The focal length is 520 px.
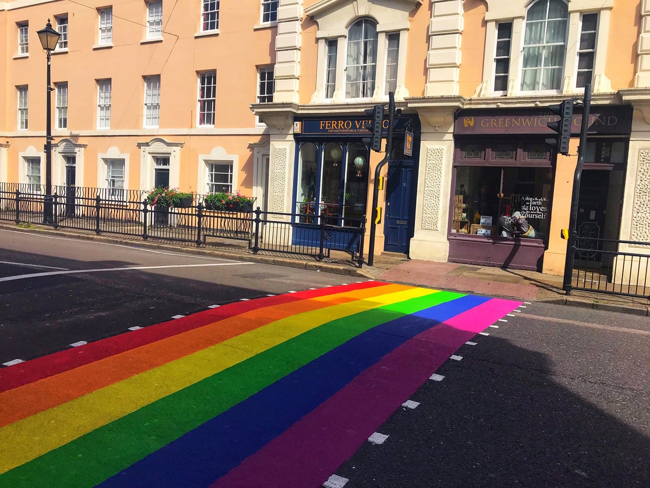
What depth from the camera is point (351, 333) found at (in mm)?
6703

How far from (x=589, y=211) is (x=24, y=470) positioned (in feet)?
46.8

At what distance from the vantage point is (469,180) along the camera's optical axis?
14.6 meters

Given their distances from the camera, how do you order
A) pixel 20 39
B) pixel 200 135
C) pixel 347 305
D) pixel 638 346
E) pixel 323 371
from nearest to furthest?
pixel 323 371, pixel 638 346, pixel 347 305, pixel 200 135, pixel 20 39

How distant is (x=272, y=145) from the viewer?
56.2 feet

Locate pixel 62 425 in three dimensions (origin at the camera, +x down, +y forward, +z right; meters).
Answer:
(1.37, 3.94, -1.98)

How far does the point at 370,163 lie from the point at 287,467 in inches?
512

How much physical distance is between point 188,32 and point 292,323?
53.0 ft

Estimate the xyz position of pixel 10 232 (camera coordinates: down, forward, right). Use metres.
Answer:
(-0.37, 16.84, -10.16)

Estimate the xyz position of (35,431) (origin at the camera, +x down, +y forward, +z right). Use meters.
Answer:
(1.38, 3.83, -2.13)

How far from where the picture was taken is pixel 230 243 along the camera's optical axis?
625 inches

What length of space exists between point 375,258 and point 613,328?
24.2 ft

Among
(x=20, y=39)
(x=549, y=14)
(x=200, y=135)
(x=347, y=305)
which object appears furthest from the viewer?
(x=20, y=39)

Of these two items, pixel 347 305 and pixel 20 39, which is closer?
pixel 347 305

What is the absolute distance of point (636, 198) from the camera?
12.3 metres

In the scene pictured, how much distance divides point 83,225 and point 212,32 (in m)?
8.31

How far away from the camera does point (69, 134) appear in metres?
23.0

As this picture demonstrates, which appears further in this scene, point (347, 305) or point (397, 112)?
point (397, 112)

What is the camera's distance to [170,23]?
1997 cm

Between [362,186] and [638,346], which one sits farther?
[362,186]

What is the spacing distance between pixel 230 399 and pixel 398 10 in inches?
537

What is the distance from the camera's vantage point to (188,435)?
3867mm

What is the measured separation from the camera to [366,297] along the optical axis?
955 centimetres
